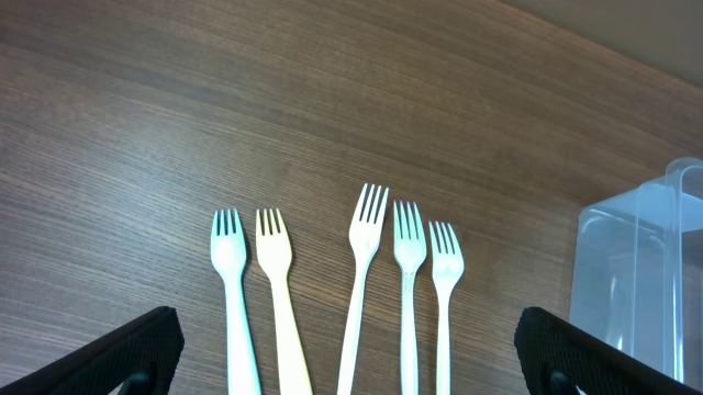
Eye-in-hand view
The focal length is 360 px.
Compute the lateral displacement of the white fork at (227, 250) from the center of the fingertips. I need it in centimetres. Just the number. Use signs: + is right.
-9.3
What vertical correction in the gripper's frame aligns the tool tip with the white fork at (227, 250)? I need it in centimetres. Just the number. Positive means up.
-8.2
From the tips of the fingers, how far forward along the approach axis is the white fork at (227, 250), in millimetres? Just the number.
154
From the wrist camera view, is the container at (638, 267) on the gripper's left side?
no
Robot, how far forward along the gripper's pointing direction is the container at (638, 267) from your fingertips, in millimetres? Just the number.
146
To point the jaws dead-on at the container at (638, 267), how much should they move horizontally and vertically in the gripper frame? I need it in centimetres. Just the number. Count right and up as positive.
(21.7, -9.1)
